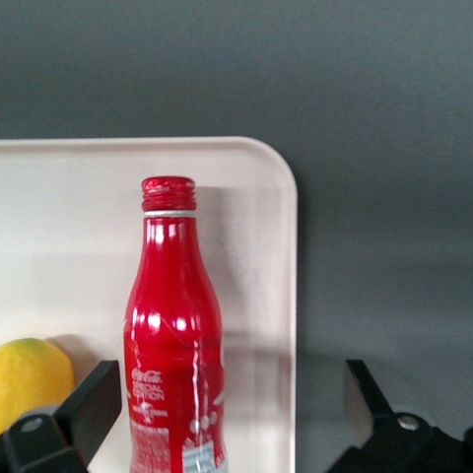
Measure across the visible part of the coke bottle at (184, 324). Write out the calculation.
Physical size ≈ 4.6 cm
Edge pixels: (125, 327), (221, 323)
Size in the image = sqrt((221 - 125)^2 + (327 - 323)^2) = 96 px
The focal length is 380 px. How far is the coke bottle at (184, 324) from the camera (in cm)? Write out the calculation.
Distance = focal length * physical size / size in the image = 380 * 4.6 / 96 = 18.2 cm
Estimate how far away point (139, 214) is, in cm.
23.4
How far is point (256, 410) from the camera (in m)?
0.23
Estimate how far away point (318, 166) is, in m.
0.23
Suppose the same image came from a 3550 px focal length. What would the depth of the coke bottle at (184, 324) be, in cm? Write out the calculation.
Distance = focal length * physical size / size in the image = 3550 * 4.6 / 96 = 170.1 cm
